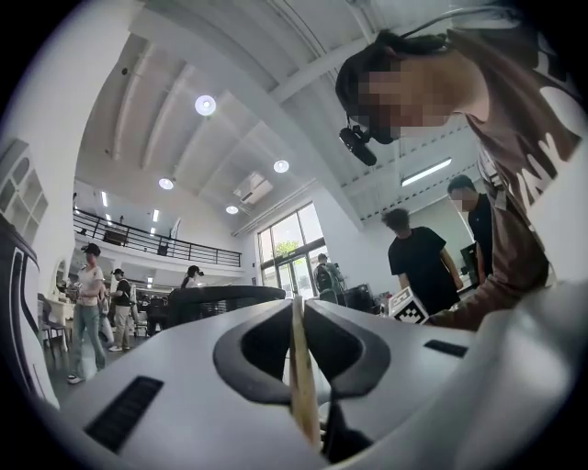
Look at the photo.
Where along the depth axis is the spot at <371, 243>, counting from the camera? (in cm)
It's 388.4cm away.
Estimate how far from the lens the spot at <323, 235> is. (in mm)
About 4826mm from the camera.
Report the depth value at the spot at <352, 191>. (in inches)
I'd say 96.5in.
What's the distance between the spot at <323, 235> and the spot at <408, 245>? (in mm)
I get 3745mm.
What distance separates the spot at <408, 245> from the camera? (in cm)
That's 108.1cm.
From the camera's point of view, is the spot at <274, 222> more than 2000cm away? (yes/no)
No
